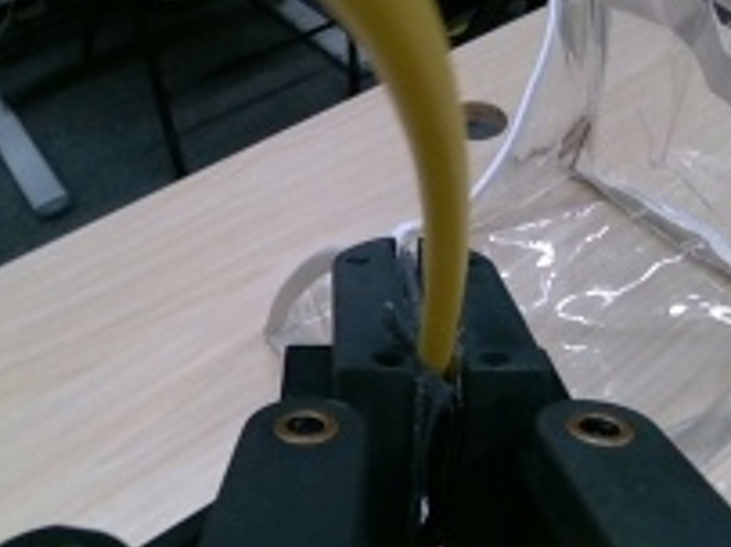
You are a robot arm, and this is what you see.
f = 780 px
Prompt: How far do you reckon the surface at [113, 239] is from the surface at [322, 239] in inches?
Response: about 5.6 in

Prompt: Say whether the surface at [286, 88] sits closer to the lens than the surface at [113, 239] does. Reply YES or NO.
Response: NO

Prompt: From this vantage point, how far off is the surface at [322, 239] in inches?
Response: about 20.3 in

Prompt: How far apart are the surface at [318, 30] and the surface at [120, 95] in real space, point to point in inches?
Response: about 19.4 in

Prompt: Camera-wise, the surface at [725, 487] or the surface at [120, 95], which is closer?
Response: the surface at [725, 487]

